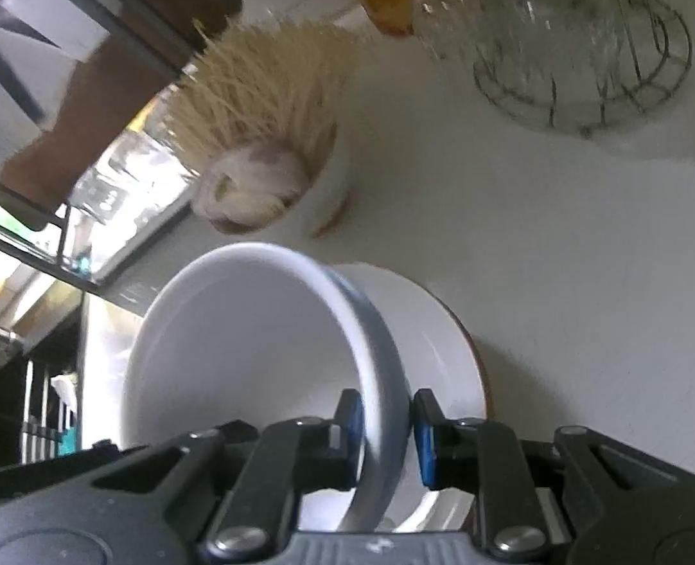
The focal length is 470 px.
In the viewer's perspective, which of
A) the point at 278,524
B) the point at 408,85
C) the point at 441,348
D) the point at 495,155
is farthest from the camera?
the point at 408,85

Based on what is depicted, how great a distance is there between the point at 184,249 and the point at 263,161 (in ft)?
0.732

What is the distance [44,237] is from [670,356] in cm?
65.2

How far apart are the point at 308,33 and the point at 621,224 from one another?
240 mm

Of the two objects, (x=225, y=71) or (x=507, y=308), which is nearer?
(x=507, y=308)

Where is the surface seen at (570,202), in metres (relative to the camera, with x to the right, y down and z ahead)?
(0.131, -0.048, 0.255)

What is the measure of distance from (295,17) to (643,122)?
385 mm

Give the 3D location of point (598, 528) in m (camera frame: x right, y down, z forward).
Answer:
(0.034, 0.034, 0.051)

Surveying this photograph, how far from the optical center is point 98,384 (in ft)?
1.538

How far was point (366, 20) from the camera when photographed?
448 mm

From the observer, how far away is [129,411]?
16.1cm

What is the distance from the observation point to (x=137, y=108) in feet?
1.411

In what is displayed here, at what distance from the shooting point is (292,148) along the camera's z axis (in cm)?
28.5

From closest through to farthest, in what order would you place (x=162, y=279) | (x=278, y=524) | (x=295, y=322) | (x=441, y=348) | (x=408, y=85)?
(x=278, y=524), (x=295, y=322), (x=441, y=348), (x=408, y=85), (x=162, y=279)

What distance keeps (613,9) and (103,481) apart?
0.951ft

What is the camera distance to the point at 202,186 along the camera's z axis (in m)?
0.295

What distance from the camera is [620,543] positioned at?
0.155 ft

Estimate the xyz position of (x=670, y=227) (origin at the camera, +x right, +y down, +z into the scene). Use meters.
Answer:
(0.175, -0.031, 0.214)

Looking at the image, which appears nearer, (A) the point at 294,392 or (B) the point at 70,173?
(A) the point at 294,392

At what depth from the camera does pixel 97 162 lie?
47.4 centimetres

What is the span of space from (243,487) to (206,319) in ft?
0.351

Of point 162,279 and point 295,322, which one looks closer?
point 295,322

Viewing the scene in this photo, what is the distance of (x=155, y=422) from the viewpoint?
0.164m
